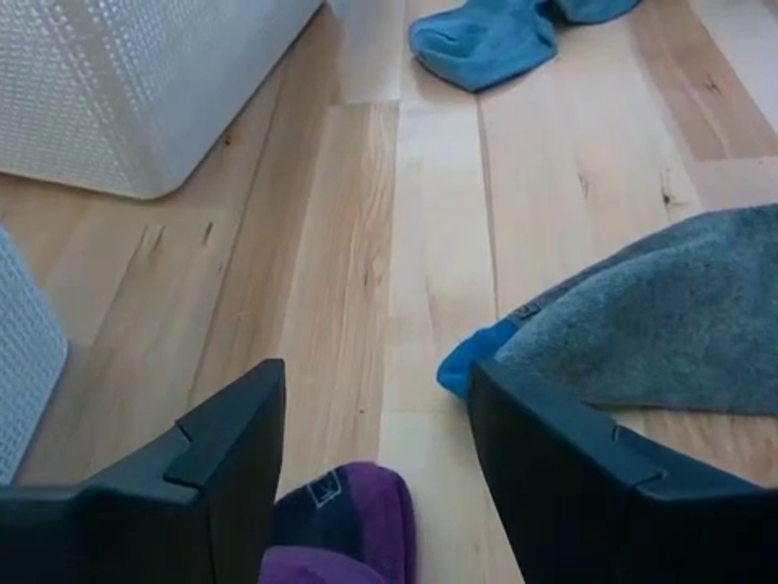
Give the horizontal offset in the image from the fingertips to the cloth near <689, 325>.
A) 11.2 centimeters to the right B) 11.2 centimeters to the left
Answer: A)
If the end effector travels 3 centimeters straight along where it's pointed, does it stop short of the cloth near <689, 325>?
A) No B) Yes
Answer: B)
